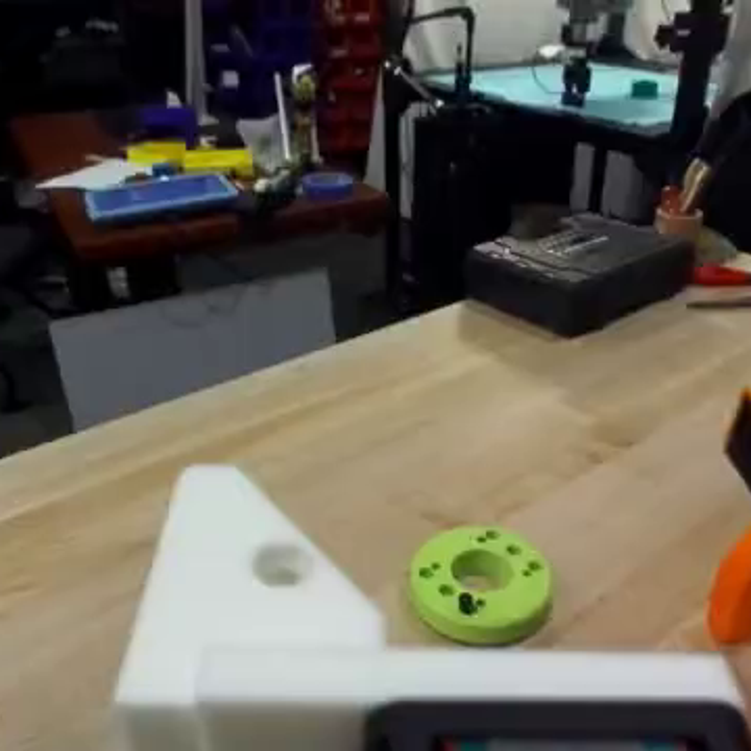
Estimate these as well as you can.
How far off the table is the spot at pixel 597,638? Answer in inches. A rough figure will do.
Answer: 0 inches
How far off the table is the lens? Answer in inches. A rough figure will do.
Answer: 14 inches
